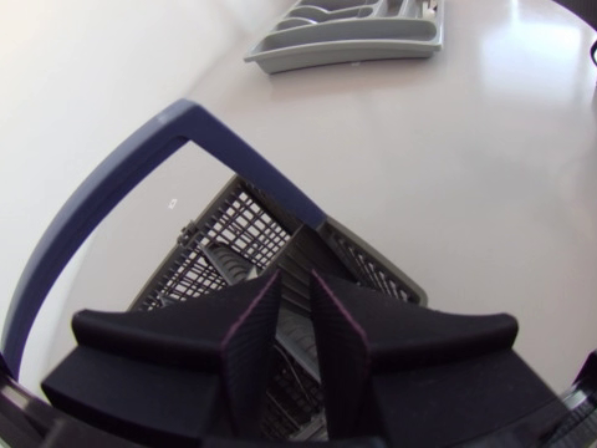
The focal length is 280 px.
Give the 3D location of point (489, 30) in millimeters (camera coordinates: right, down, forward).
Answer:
(319, -309, 301)

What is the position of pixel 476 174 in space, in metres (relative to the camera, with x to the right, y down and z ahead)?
(0.172, -0.044, 0.230)

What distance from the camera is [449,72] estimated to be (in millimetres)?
301

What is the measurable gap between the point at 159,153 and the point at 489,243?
0.794 ft

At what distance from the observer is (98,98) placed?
1.600 feet

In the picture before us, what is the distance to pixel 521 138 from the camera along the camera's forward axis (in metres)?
0.218

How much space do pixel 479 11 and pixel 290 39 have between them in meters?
0.385

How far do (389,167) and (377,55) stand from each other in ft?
0.694

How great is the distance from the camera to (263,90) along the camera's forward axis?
1.567 ft

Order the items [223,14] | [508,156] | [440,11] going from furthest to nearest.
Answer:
[223,14] > [440,11] > [508,156]

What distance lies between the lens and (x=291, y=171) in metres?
0.342

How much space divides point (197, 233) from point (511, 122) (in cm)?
33.1

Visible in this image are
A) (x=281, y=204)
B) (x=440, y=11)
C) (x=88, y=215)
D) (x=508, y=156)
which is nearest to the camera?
(x=88, y=215)

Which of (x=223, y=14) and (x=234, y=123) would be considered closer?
(x=234, y=123)

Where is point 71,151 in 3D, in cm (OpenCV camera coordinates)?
(-50.9, -15.2, 46.6)

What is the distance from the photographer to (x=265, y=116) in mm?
428

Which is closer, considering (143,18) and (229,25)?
(143,18)

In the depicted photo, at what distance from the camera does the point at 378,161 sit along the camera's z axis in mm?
290

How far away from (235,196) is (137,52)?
63.3 cm

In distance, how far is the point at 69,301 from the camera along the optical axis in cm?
48.2

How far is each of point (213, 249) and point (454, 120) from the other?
28.1cm

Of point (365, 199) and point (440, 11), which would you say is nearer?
point (365, 199)

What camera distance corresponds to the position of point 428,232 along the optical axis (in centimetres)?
23.2
